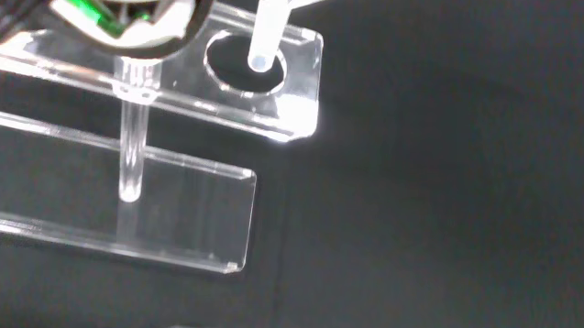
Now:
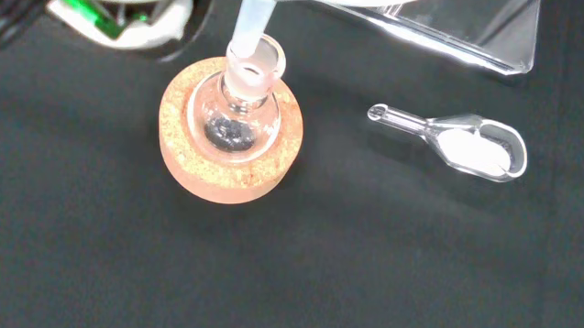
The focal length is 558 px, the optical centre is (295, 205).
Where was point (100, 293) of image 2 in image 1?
out of view
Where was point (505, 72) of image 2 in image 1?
[224, 271]
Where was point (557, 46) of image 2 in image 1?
[274, 236]
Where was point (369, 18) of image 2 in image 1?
[88, 244]
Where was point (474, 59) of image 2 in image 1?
[193, 263]
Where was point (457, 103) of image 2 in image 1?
[177, 309]
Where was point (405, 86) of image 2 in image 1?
[124, 303]
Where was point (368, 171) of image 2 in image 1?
out of view
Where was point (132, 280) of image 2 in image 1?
out of view
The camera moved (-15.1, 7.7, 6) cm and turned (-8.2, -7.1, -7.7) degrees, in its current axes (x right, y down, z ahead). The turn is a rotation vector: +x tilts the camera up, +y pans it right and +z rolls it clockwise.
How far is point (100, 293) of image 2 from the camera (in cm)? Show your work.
In image 1: out of view, so can't triangulate
Depth ≈ 29.1 cm
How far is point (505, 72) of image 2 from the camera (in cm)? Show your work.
In image 1: (224, 271)
Lens distortion: small
With the camera's turn undone = (224, 271) rotated by (8.2, 7.1, 7.7) degrees = (291, 185)
Shift in x = 291 - 505 = -214 px
Pixels from centre = 291 - 295 = -4 px
Depth = (focal length × move right - pixels from centre × move ahead) / shift = (558 × (-15.1) - (-4) × 6) / (-214) = (-8425.8 - (-24)) / (-214) = -8401.8 / (-214) = 39.3 cm
